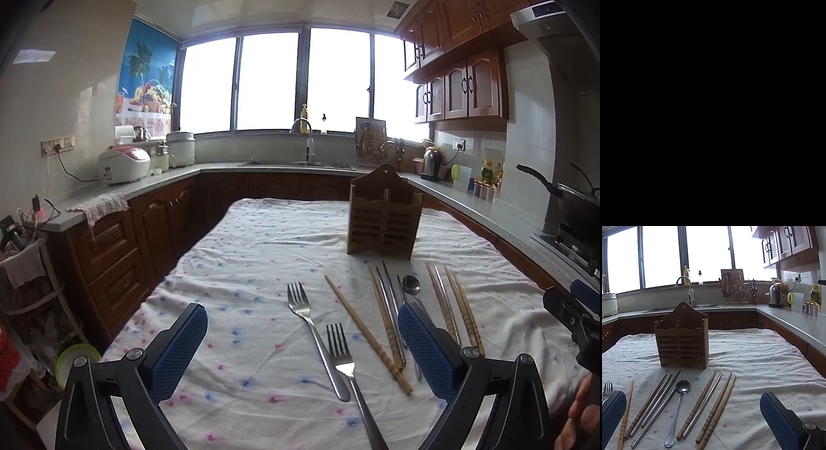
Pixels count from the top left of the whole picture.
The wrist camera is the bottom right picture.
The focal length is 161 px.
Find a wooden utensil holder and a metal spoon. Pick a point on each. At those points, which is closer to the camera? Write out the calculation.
Wooden utensil holder: pixel (682, 344), depth ≈ 45.2 cm
Metal spoon: pixel (678, 409), depth ≈ 29.5 cm
Depths: 29.5 < 45.2
Answer: metal spoon
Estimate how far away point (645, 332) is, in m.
1.613
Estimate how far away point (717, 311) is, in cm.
143.9
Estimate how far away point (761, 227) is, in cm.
125.0
